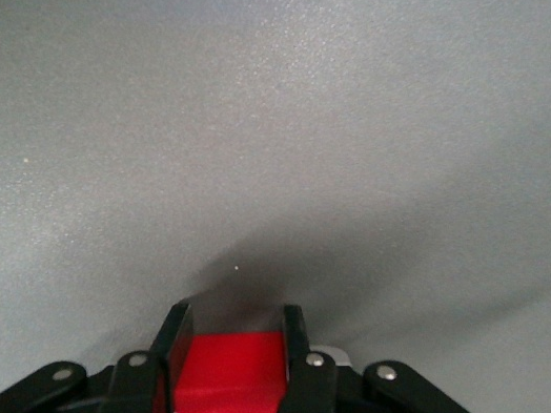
does the camera sit more than 70 millimetres from the spot at pixel <238, 73>
Answer in JSON.
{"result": true}
Has the red cube seen at <226, 390> got more than 220 millimetres of space between it and the camera? Answer in JSON.
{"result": false}
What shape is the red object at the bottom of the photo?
A block with straight edges
Not the pixel distance, the real one: how far is the spot at pixel <465, 6> from the spot at pixel <435, 315> in mm? No need to be exact. Answer in JSON.
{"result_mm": 110}
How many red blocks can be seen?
There is one red block.
what is distance of the spot at pixel <352, 116> to the camera
I need it in mm. No need to be exact. Answer in JSON.
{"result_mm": 143}
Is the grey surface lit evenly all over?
No, there is a dark, soft shadow on it near the gripper.
